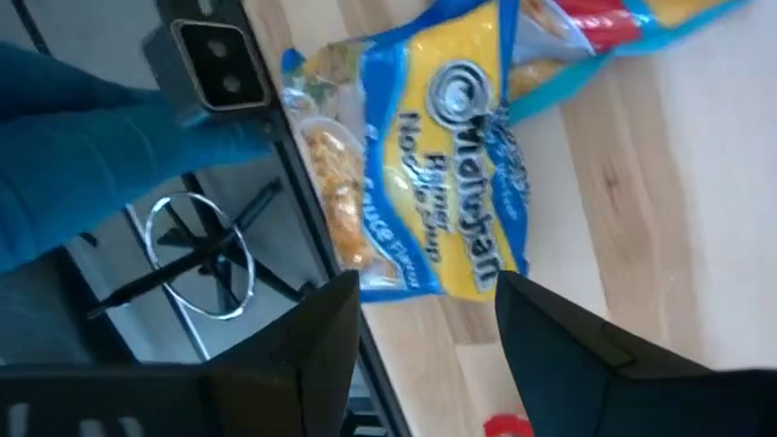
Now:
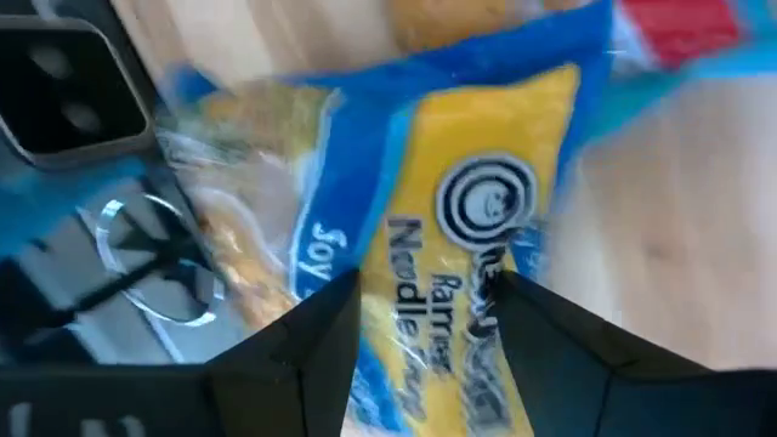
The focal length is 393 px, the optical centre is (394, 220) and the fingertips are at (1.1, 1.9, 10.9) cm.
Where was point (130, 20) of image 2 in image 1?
[257, 24]
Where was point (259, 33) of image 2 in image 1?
[342, 19]
